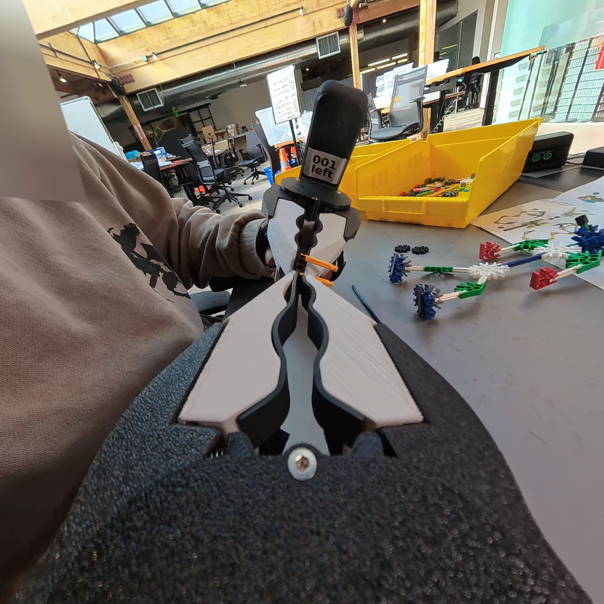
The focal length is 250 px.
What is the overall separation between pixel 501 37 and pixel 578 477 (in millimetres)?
6982

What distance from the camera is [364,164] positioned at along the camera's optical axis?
19.11 inches

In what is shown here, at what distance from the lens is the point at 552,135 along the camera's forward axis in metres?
0.510

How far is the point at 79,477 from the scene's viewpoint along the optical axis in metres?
0.174

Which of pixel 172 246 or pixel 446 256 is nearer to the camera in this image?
pixel 446 256

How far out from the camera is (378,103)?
407.9 cm

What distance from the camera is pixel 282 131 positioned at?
8.391 feet

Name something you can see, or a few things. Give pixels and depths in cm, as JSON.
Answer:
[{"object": "colourful rod-and-connector assembly", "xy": [490, 271], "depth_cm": 28.1}, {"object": "yellow bin", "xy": [457, 183], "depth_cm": 57.3}]

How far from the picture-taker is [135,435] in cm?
6.0

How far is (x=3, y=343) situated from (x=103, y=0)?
5.981 meters

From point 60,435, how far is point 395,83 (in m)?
4.474

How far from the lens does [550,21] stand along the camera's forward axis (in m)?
3.644

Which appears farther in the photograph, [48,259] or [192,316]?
[192,316]

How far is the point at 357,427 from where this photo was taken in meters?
0.066

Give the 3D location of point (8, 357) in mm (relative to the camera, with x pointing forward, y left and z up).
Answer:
(157, 182, -34)

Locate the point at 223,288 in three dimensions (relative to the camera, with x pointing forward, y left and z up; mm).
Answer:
(419, 130, 23)

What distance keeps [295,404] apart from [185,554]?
0.607ft

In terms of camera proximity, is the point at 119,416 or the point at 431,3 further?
the point at 431,3
